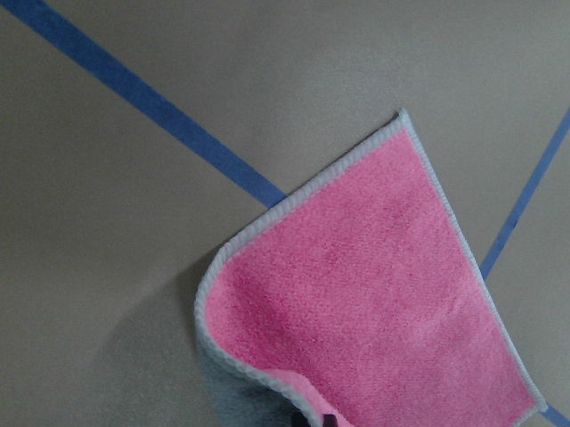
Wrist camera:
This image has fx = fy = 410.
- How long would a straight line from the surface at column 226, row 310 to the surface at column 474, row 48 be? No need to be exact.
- I get 19 centimetres.
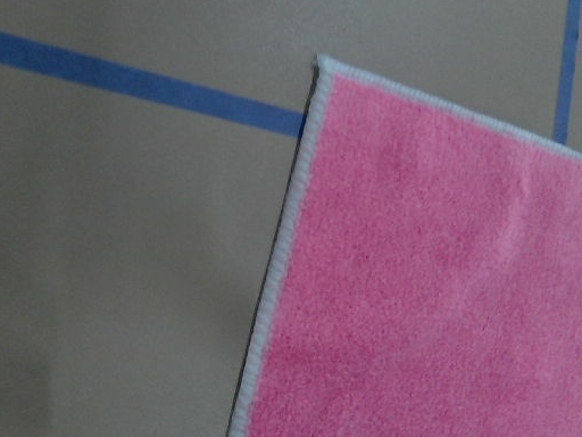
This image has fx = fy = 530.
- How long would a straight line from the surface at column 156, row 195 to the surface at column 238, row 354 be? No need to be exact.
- I get 7 centimetres.
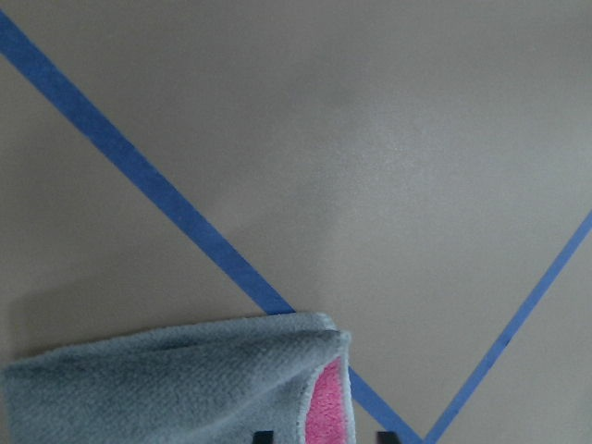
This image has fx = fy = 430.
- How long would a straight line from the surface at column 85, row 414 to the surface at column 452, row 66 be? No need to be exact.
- I get 23 centimetres.
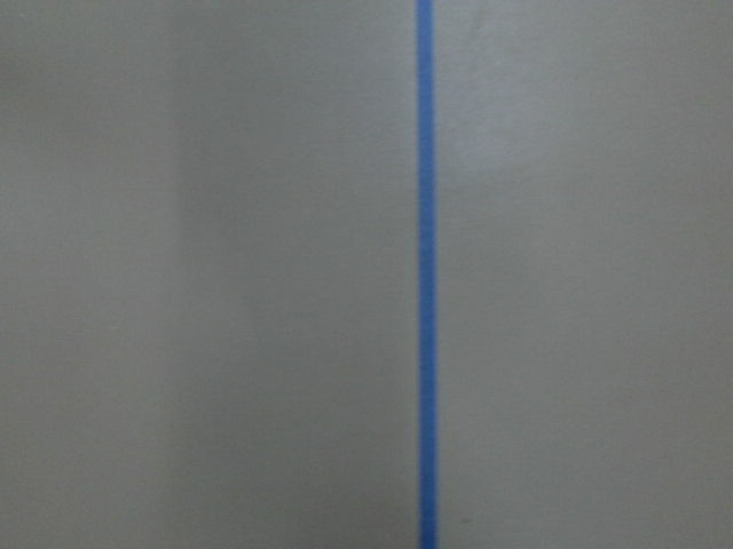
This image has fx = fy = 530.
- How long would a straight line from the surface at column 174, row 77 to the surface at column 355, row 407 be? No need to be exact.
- I get 23 centimetres.
